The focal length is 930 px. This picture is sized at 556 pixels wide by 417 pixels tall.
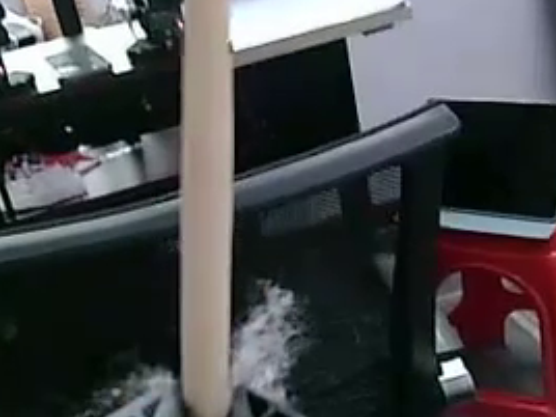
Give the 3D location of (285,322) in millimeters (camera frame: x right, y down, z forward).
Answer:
(6, 87, 712)

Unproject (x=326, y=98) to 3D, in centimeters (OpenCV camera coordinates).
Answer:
(9.7, -22.0, 188.1)

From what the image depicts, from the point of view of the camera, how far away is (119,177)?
4.583ft

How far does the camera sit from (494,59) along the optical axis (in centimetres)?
241.1

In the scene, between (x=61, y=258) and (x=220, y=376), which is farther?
(x=61, y=258)

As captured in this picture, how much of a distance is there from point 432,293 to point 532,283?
0.76m

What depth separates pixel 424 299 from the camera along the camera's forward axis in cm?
75.8

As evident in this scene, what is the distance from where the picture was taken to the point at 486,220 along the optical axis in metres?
1.49

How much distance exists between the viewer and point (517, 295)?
5.925 ft

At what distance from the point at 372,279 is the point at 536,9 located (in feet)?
6.05

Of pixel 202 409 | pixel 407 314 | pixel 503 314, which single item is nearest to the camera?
pixel 202 409

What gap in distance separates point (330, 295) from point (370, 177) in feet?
0.38

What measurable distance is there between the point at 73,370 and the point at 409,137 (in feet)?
0.98

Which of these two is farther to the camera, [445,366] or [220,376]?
[445,366]

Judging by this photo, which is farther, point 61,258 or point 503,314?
point 503,314

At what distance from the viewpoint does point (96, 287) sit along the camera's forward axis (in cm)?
63.3

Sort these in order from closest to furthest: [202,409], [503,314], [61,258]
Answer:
[202,409]
[61,258]
[503,314]

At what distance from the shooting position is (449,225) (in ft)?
4.92

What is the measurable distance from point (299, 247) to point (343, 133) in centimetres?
129.7

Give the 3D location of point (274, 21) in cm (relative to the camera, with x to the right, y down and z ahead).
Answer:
(-0.6, -34.6, 174.3)

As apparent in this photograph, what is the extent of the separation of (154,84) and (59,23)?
13.78 inches

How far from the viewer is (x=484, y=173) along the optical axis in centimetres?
151.9

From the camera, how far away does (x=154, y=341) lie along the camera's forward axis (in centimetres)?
67.4
